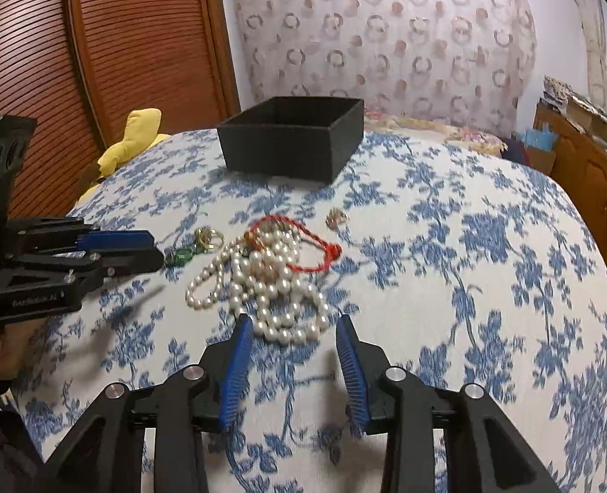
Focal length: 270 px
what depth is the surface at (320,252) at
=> I'd estimate 0.188m.
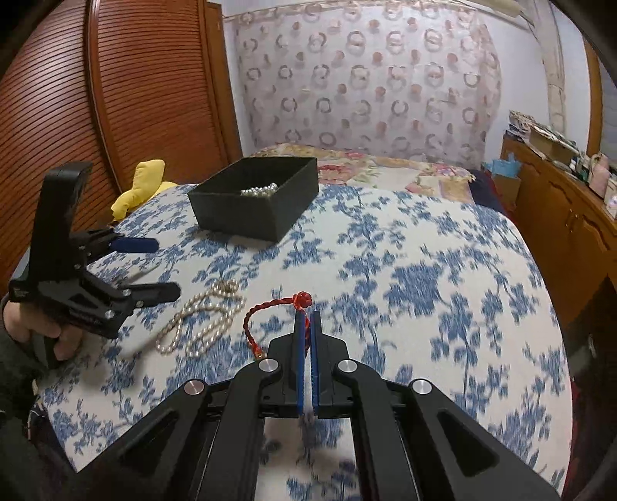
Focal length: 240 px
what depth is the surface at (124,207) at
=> I'd estimate 0.544m.
